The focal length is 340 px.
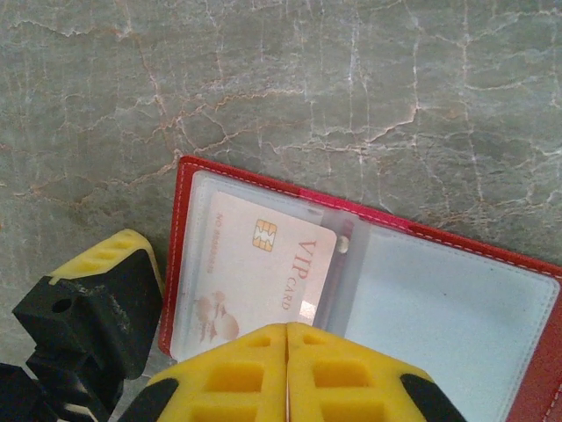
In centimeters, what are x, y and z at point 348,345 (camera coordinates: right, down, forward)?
(1.4, 3.0, 7.5)

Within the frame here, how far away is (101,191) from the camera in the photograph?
7.50 inches

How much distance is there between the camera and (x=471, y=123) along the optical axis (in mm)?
107

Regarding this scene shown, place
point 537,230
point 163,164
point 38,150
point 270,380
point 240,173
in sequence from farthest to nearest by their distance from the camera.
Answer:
1. point 38,150
2. point 163,164
3. point 240,173
4. point 537,230
5. point 270,380

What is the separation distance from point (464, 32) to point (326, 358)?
0.103 metres

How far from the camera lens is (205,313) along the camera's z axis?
6.18 inches

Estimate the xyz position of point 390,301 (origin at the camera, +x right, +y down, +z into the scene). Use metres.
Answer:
(0.039, 0.034, 0.126)

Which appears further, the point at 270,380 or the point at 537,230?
the point at 537,230

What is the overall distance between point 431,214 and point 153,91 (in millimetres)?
135

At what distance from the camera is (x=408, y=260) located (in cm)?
12.1

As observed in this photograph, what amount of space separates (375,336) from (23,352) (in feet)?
0.899

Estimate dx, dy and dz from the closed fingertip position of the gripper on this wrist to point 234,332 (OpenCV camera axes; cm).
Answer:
(-2.2, 1.9, 5.6)

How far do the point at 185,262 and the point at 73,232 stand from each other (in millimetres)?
95

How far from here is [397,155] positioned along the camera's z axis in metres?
0.118

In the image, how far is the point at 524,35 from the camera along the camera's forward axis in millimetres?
98

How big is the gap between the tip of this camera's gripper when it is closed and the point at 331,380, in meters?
0.023

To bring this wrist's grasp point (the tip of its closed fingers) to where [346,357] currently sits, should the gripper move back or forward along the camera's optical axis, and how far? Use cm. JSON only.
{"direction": "back", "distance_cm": 2.3}

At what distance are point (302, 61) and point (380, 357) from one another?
4.11 inches

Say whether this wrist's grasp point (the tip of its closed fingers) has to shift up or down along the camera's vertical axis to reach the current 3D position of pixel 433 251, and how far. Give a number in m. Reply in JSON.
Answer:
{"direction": "up", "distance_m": 0.021}

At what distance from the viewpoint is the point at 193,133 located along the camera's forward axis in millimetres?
156

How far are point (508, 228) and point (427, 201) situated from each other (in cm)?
2.5

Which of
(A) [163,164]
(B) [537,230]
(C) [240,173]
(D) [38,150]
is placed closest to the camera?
(B) [537,230]

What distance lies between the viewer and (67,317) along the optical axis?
0.374ft

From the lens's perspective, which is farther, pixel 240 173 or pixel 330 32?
pixel 240 173

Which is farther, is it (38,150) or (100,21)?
(38,150)

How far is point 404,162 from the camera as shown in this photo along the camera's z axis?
0.386 ft

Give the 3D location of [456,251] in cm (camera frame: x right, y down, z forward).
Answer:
(5.7, 1.5, 11.3)
